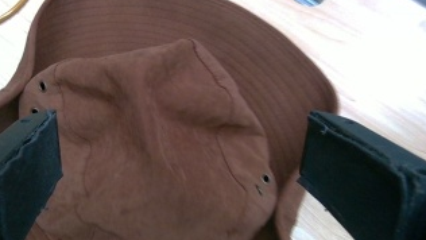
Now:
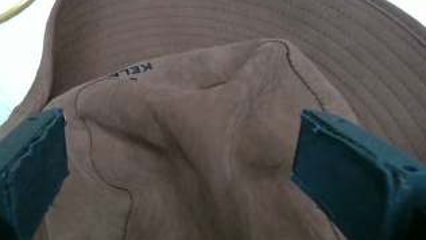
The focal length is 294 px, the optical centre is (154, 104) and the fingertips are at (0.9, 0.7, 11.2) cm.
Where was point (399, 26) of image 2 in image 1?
[276, 40]
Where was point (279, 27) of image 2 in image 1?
[202, 39]
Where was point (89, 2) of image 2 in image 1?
[61, 15]
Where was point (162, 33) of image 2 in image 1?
[116, 41]
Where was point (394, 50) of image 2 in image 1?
[275, 56]
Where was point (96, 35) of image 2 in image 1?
[66, 40]
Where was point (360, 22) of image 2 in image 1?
[253, 37]
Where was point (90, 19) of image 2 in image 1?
[62, 28]
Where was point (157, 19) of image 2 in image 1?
[112, 31]
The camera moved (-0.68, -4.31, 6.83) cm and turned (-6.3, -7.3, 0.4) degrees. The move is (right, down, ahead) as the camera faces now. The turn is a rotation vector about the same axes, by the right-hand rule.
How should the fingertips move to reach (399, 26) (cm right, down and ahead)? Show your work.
Match in image 1: (276, 40)
Lens distortion: small
With the camera's turn undone = (276, 40) rotated by (6.3, 7.3, -0.4) degrees = (327, -1)
Disparity in x = 327 - 399 = -72 px
Pixels from centre = 327 - 154 = 173 px
Depth = (focal length * move right - pixels from centre * move ahead) / disparity = (294 * (-0.68) - 173 * 6.83) / (-72) = (-199.92 - 1181.59) / (-72) = -1381.51 / (-72) = 19.2 cm
Right of the camera: about 16.2 cm
Down from the camera: about -5.2 cm
From the fingertips = (right, down, depth) - fingertips = (16.2, -5.2, 19.2) - (0.9, 0.7, 11.2) = (15.3, -5.9, 8.0) cm
Between the fingers? no
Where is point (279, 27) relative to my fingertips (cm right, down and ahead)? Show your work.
Match in image 1: (202, 39)
Lens distortion: small
With the camera's turn undone = (202, 39) rotated by (6.3, 7.3, -0.4) degrees = (243, 1)
Disparity in x = 243 - 279 = -36 px
Pixels from centre = 243 - 154 = 89 px
Depth = (focal length * move right - pixels from centre * move ahead) / disparity = (294 * (-0.68) - 89 * 6.83) / (-36) = (-199.92 - 607.87) / (-36) = -807.79 / (-36) = 22.4 cm
Right of the camera = (x - centre x) * depth / focal length = (279 - 154) * 22.4 / 294 = 9.5 cm
Down from the camera = (y - centre y) * depth / focal length = (27 - 104) * 22.4 / 294 = -5.9 cm
From the fingertips = (right, down, depth) - fingertips = (9.5, -5.9, 22.4) - (0.9, 0.7, 11.2) = (8.6, -6.6, 11.2) cm
Between the fingers? no
